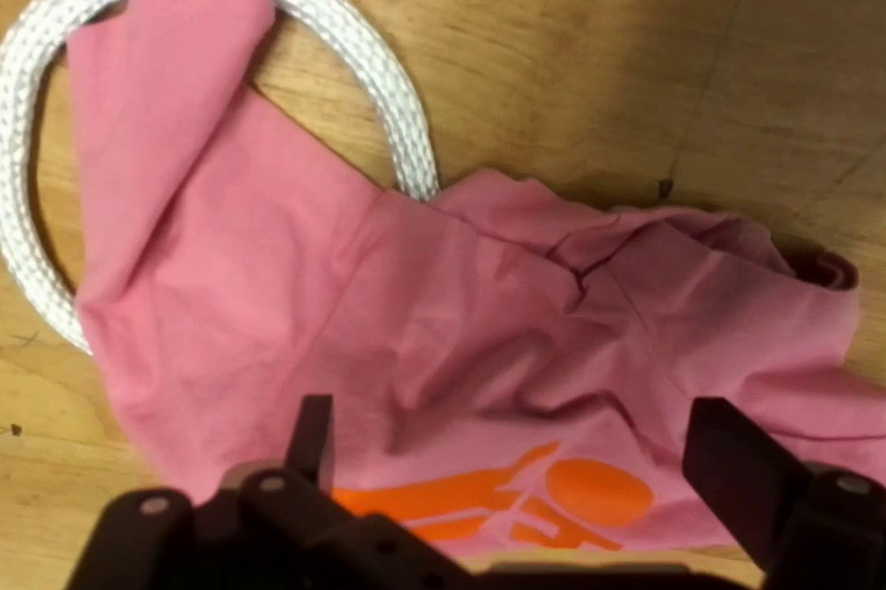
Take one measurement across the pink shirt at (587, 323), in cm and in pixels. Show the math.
Real size ~ 27.2 cm
Edge pixels: (83, 222), (868, 380)
Size in pixels = sqrt((868 - 83)**2 + (380 - 222)**2) = 801 px
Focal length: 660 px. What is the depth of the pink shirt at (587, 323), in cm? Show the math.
Distance from the camera = focal length * real size / size in pixels = 660 * 27.2 / 801 = 22.4 cm
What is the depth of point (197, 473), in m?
0.24
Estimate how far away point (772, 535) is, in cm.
12.7
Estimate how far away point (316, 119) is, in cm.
21.2
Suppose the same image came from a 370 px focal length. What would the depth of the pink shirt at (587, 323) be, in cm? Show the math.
Distance from the camera = focal length * real size / size in pixels = 370 * 27.2 / 801 = 12.6 cm
